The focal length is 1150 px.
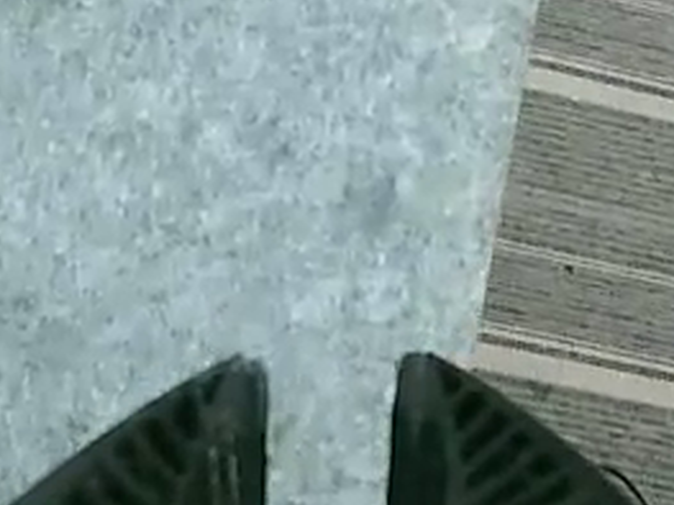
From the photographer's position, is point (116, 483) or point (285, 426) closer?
point (116, 483)

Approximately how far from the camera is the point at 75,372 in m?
0.170

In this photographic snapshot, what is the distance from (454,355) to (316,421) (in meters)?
0.024

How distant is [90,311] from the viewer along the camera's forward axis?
171mm

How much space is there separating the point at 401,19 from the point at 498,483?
0.099m

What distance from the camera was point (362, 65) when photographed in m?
0.183

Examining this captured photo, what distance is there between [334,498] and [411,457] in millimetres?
59

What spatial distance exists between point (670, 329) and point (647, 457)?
11.2cm

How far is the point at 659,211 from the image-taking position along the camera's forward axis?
1030mm

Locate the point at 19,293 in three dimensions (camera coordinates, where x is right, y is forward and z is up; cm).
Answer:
(-4.6, 17.0, -0.6)

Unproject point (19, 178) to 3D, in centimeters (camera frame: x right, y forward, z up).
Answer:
(-4.7, 17.2, 1.1)

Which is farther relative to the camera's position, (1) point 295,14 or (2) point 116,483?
(1) point 295,14

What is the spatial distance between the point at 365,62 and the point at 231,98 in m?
0.022

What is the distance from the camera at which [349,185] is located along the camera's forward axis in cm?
18.1

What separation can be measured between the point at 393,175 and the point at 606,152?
0.888m

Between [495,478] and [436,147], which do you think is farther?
[436,147]

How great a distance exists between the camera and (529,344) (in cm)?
99.8

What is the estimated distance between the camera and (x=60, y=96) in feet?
0.573

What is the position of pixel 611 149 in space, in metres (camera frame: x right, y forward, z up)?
(0.248, 1.035, 0.093)

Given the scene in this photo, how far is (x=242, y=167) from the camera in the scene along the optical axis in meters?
0.178

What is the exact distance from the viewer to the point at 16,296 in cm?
17.0
